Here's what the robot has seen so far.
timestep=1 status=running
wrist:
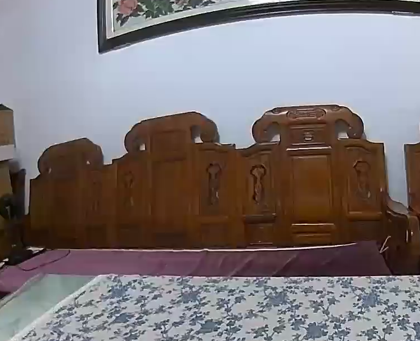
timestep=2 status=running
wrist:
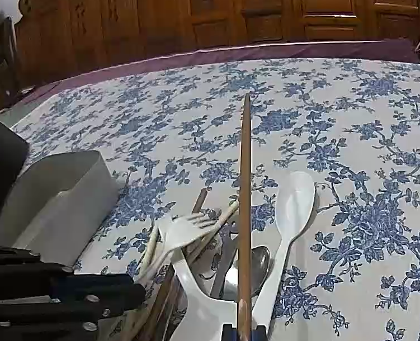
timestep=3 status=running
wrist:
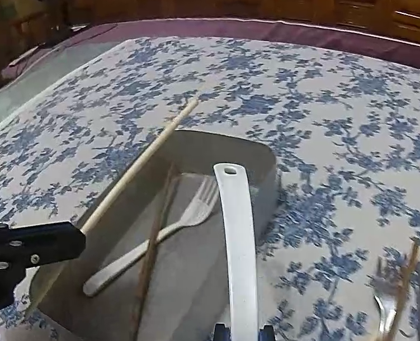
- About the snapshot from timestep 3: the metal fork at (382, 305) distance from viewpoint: 0.22 m
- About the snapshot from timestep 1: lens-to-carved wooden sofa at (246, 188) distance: 1.64 m
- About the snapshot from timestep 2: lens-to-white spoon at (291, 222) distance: 0.27 m
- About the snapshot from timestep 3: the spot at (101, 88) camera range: 0.61 m
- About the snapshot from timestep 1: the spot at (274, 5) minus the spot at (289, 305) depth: 0.85 m
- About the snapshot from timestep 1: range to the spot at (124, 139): 1.92 m
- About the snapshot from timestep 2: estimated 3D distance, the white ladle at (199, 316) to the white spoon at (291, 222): 0.11 m
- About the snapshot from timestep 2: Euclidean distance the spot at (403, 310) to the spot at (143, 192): 0.28 m
